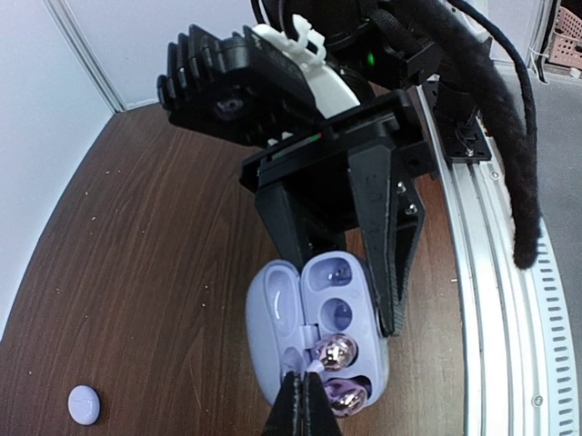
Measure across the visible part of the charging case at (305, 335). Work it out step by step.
Physical size: about 4.8 cm
Opposite edges: (249, 344), (377, 324)
Size in the image = sqrt((377 - 249)^2 + (344 - 324)^2) = 130 px
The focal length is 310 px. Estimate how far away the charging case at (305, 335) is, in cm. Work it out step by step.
Distance from the camera = focal length * physical size / size in the image = 310 * 4.8 / 130 = 11.4 cm
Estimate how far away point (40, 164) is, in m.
0.477
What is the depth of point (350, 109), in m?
0.138
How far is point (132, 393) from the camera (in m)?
0.277
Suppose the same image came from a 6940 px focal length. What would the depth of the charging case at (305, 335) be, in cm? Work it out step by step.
Distance from the camera = focal length * physical size / size in the image = 6940 * 4.8 / 130 = 256.2 cm
